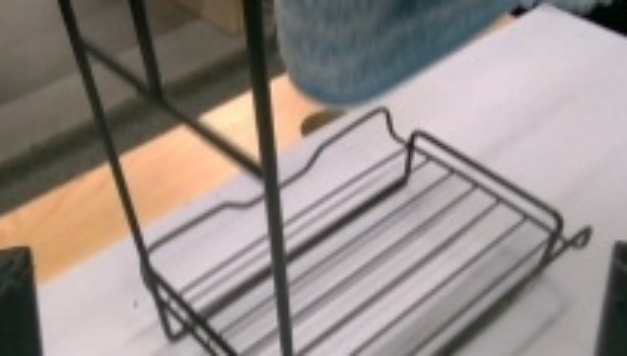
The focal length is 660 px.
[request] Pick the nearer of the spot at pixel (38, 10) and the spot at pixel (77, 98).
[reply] The spot at pixel (77, 98).
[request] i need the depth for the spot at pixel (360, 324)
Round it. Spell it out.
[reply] Thirty-seven centimetres.
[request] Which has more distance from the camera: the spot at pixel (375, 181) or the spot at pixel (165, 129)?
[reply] The spot at pixel (165, 129).
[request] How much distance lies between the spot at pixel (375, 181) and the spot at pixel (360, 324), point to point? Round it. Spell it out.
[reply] Twelve centimetres.
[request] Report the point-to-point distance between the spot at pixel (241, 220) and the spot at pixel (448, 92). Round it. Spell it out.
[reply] Twenty-one centimetres.
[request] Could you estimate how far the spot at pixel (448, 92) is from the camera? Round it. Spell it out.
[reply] Fifty-four centimetres.
